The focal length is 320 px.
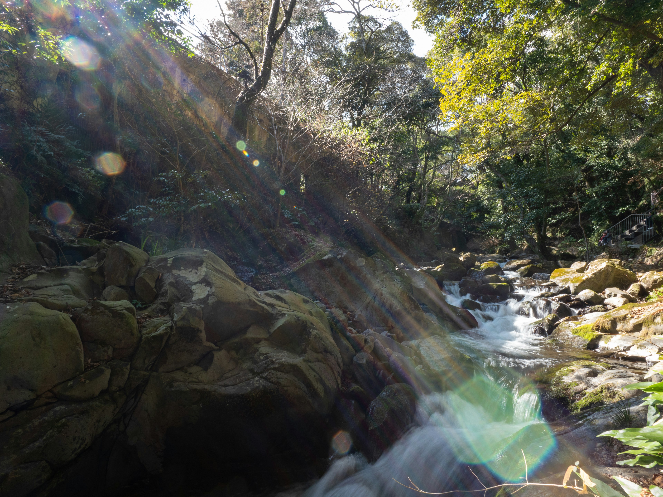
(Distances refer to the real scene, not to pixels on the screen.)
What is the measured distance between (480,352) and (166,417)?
21.7ft

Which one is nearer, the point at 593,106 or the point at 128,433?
the point at 128,433

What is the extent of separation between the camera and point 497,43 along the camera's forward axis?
29.1 feet

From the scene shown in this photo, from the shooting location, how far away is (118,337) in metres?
3.57

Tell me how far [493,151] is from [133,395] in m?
13.2

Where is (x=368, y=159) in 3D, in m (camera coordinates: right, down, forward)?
(1.52, -3.68, 13.23)

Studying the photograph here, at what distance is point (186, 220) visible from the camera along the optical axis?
721cm

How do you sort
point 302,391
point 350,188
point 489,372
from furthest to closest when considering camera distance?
point 350,188
point 489,372
point 302,391

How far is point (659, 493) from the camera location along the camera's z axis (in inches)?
61.6

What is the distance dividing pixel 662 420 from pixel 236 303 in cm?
426

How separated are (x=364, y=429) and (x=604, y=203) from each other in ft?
72.5

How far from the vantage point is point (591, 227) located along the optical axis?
2072 cm

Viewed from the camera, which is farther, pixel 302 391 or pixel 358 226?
pixel 358 226

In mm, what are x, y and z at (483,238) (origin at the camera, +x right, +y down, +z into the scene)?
(12510, -803, 26281)

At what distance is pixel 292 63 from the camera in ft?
40.9

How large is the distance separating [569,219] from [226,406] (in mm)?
26507

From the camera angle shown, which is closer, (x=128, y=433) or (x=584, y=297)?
(x=128, y=433)

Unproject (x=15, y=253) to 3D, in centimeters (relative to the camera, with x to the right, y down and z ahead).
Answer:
(-422, 7, 427)

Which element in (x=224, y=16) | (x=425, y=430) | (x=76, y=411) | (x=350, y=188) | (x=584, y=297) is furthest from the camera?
(x=350, y=188)

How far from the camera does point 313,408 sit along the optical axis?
407cm

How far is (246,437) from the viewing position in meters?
3.81

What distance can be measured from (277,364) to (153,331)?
5.10ft

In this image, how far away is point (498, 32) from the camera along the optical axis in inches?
368
